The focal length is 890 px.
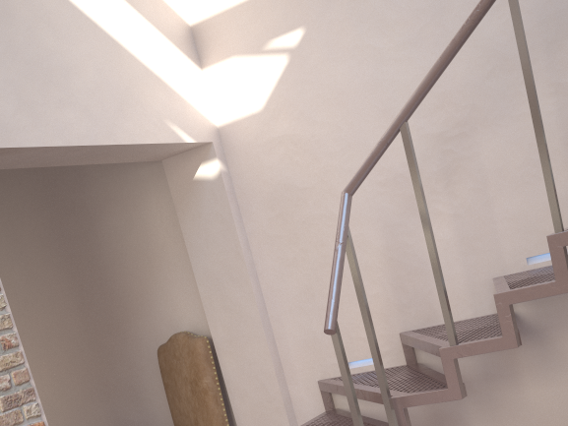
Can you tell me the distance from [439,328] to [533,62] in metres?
1.36

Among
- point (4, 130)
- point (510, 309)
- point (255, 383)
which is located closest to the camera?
point (510, 309)

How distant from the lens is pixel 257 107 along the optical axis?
531cm

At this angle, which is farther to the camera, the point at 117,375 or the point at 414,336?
the point at 117,375

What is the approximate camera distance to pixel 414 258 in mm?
4888

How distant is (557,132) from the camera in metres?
4.47

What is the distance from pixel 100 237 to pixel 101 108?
5.00 ft

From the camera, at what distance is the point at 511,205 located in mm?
4601

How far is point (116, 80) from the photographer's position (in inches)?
189

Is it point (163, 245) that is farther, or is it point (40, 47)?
point (163, 245)

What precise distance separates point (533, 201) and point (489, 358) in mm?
844

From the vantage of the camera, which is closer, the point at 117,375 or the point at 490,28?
the point at 490,28

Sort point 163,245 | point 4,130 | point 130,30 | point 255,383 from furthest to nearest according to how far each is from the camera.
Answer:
1. point 163,245
2. point 255,383
3. point 130,30
4. point 4,130

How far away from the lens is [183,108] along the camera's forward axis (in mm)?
5225

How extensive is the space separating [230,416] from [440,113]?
2.27 metres

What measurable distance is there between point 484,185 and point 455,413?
4.05 ft

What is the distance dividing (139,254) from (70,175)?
0.70 m

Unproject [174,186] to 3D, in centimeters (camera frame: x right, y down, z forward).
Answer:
(-65, -14, 555)

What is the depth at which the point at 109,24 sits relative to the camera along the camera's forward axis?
16.0 ft

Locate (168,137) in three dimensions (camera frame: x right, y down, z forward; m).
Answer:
(-0.61, -0.38, 5.04)

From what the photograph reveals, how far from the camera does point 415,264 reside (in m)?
4.89

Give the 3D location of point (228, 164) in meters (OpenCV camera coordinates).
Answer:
(-0.32, -0.26, 5.45)

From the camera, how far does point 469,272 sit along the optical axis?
474cm
